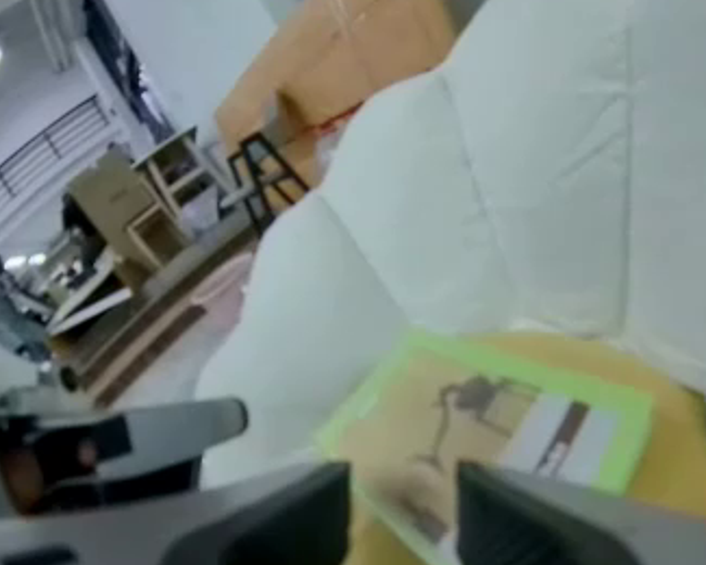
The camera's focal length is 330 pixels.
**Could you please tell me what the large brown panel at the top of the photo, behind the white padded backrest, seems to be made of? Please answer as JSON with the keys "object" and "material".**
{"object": "large brown panel", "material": "cardboard"}

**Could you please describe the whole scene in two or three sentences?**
A tilted, slightly blurry view shows a gripper's dark-tipped jaws reaching toward a flat, green-bordered item with pictures on it, which rests on a yellow surface in front of a puffy white padded backrest. In the background is a cluttered indoor space with brown cardboard, wooden pieces and a dark-framed step stool or similar item. A dark railing is visible at the upper left.

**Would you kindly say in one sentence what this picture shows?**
The picture shows a gripper close to a flat, green-edged item lying on a yellow seat-like surface with a white padded back, in a cluttered indoor space.

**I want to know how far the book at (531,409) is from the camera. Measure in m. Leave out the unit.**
0.193

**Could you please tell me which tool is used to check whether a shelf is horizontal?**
A spirit level

